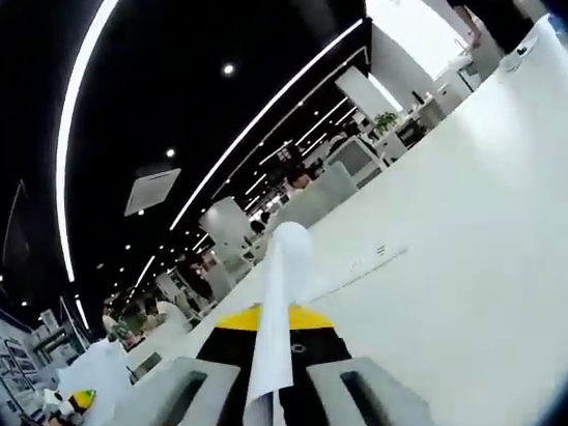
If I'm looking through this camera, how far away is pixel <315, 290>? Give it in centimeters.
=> 34.4 centimeters
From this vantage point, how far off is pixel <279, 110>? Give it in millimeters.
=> 4675 millimeters
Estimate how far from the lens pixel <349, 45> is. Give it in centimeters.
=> 373.4 centimeters
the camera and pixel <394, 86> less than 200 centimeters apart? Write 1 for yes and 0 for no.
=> 0
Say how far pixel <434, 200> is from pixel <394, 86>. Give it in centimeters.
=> 651.9 centimeters
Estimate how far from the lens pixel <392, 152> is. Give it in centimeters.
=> 259.4 centimeters
